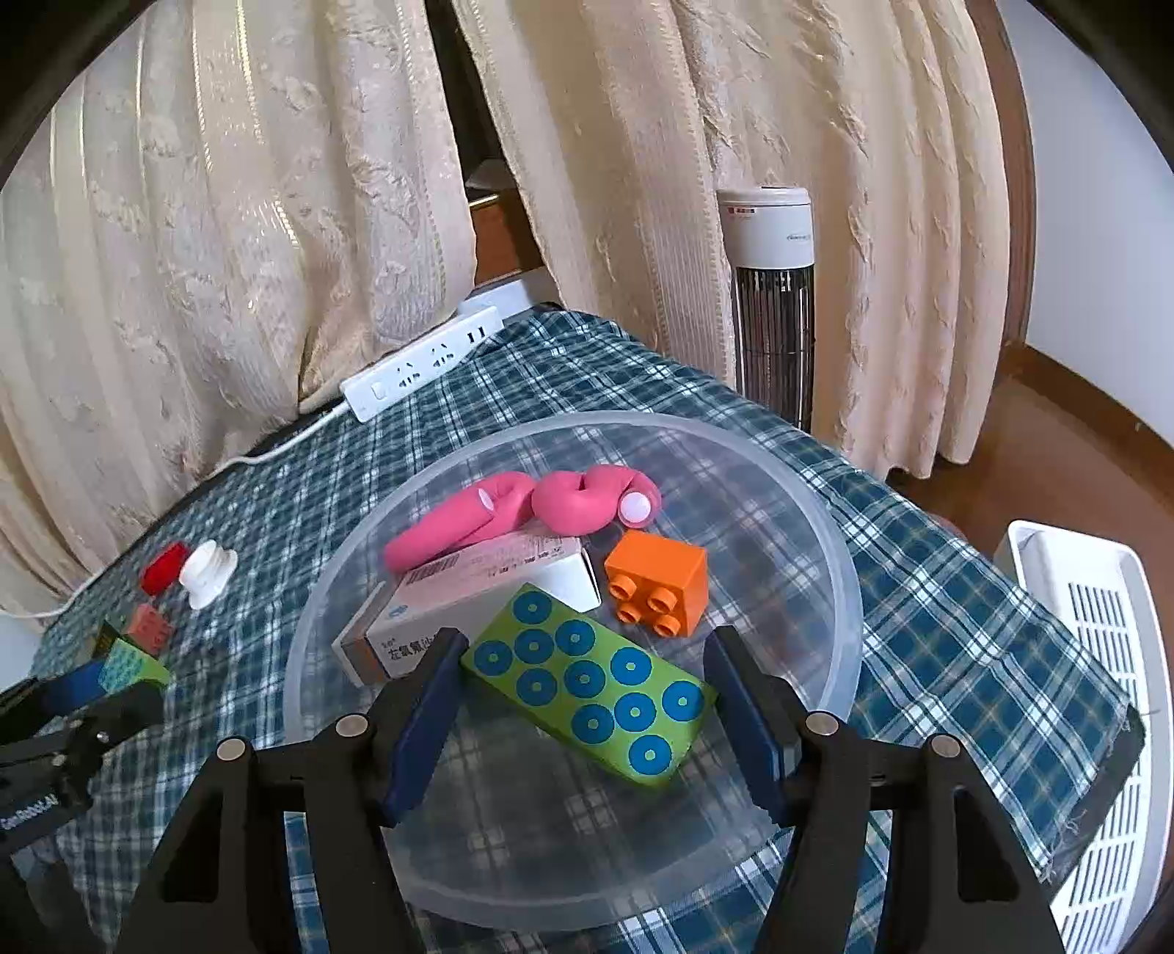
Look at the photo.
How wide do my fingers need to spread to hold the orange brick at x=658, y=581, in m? 0.039
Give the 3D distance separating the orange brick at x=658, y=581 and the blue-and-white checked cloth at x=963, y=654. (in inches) 4.8
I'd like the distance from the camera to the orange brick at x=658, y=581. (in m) 0.149
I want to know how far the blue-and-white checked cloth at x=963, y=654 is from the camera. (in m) 0.120
